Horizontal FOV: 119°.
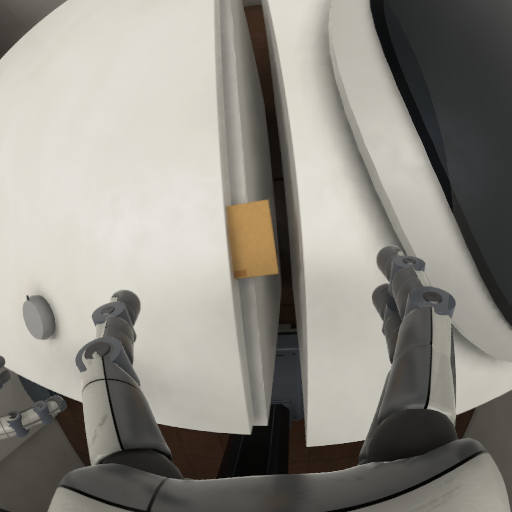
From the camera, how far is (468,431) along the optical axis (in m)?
1.215

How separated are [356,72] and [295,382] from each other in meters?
1.222

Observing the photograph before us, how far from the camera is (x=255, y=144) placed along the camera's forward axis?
474mm

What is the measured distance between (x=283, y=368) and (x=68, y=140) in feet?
3.839

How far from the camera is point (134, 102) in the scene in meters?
0.265

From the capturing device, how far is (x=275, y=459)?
732 millimetres

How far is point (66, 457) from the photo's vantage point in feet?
5.517

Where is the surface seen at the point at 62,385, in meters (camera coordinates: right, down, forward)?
(-0.389, 0.260, 0.341)

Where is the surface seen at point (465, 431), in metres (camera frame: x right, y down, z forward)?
(1.915, 1.604, 1.256)

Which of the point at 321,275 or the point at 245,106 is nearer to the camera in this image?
the point at 321,275

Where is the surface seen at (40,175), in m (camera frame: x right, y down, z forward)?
(-0.373, -0.139, 0.297)

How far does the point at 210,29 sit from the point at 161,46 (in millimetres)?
76

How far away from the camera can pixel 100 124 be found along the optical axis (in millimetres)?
274

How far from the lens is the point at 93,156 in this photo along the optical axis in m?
0.280

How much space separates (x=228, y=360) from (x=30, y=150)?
0.510m

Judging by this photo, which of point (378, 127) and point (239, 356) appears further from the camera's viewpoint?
point (239, 356)

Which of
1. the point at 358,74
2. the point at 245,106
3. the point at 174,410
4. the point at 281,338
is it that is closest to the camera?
the point at 358,74

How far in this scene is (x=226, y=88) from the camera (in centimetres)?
28.8

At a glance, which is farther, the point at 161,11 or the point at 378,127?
the point at 161,11

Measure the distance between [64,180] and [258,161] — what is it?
38.4 cm

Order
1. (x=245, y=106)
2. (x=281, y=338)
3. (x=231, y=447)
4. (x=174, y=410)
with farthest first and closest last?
(x=281, y=338)
(x=231, y=447)
(x=245, y=106)
(x=174, y=410)

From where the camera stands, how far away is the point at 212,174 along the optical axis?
26.3 cm

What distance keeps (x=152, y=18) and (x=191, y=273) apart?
42.4cm
